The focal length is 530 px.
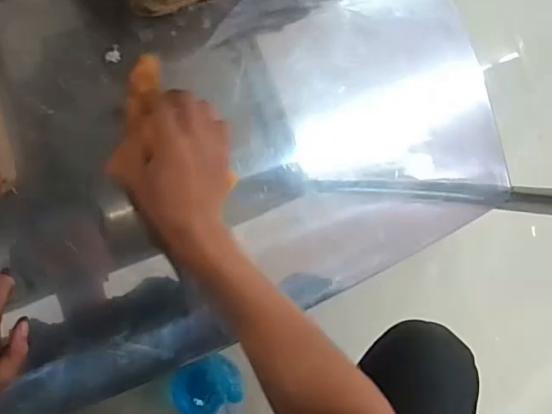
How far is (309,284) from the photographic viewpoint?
0.530 metres

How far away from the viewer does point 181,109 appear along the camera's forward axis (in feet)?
1.374

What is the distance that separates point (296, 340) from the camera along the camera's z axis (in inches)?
14.47

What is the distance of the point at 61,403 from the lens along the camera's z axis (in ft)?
1.507

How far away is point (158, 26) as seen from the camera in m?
0.451

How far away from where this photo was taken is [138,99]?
42.8 centimetres

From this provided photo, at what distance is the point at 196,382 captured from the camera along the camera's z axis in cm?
57.9

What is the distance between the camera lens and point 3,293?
0.395m
